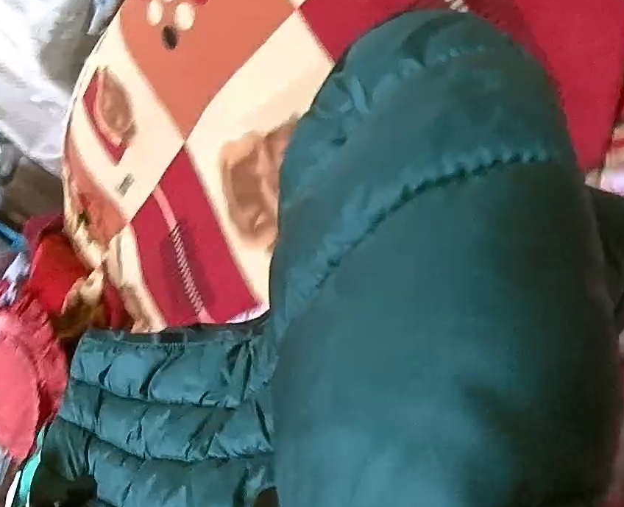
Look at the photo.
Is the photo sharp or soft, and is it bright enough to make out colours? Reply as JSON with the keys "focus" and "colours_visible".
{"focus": "soft", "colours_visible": true}

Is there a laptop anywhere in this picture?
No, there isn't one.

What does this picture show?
A dark teal, quilted puffy garment fills much of the view, lying by a red, cream and brown patterned fabric with other cloth items at the left edge.

How much distance lies between point (525, 274) and the jacket at (442, 310), point to point?
approximately 14 millimetres

